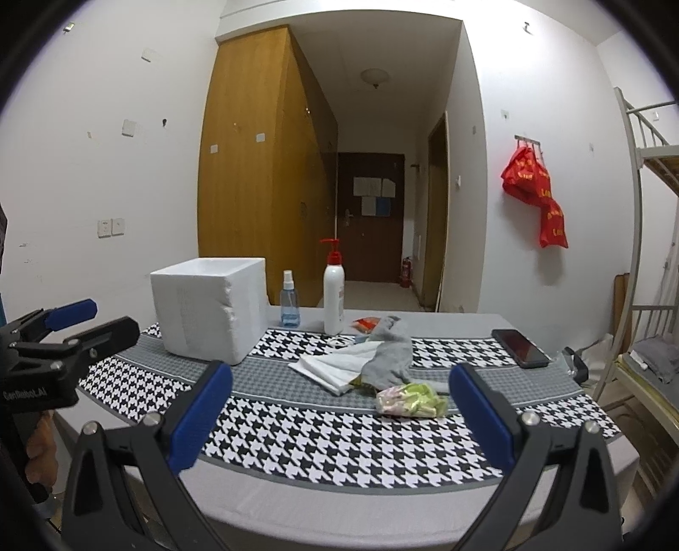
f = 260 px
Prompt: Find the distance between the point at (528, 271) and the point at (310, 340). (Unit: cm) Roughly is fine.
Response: About 145 cm, straight-line.

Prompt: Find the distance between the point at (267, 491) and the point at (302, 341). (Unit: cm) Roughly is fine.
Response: About 34 cm, straight-line.

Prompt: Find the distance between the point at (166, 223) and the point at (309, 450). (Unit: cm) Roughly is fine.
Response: About 157 cm, straight-line.

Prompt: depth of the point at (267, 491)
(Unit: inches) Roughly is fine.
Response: Maybe 7 in.

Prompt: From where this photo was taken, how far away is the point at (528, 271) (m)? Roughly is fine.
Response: The camera is 1.28 m from the point at (528, 271).

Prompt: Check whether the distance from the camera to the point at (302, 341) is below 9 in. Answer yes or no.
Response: no

